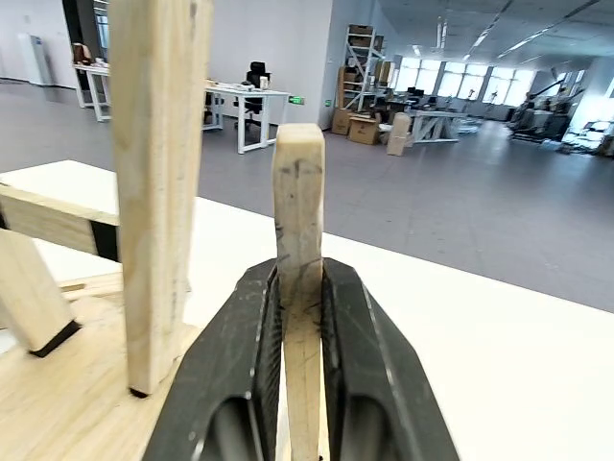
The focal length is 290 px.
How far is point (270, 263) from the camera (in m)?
0.092
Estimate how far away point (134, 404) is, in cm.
20.0
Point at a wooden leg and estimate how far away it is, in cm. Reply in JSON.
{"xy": [299, 154], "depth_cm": 7.5}
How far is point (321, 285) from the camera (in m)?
0.084
